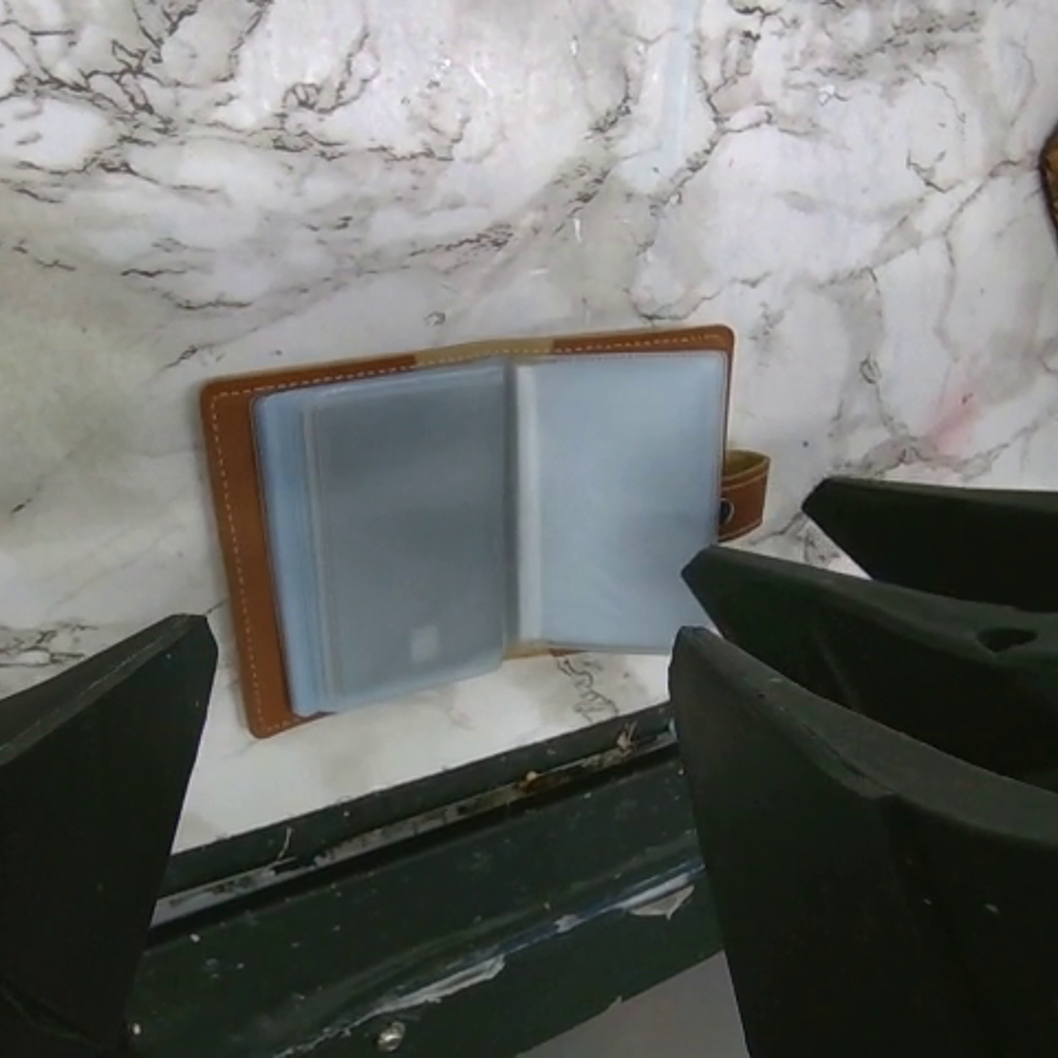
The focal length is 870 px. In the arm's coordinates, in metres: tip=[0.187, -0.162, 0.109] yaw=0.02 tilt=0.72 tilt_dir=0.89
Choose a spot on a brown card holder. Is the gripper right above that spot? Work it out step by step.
Brown card holder: pixel (225, 402)
Going straight down, the gripper lands at: (269, 506)
Gap right in the picture ≈ -0.008 m
Gap up in the picture ≈ 0.028 m
Picture right, in the arm's axes = (cos(yaw), sin(yaw)) = (cos(0.02), sin(0.02)) = (1.000, 0.020)
Picture up, in the arm's axes = (-sin(yaw), cos(yaw)) = (-0.020, 1.000)
Move = gap right × picture right + gap up × picture up = -0.008 × (1.000, 0.020) + 0.028 × (-0.020, 1.000) = (-0.009, 0.028) m
Goal = tip + move = (0.187, -0.162) + (-0.009, 0.028) = (0.178, -0.134) m
Distance to move = √((-0.009)² + 0.028²) = 0.029 m
Lined up (within 0.02 m)? 0.029 ≥ 0.02, so no
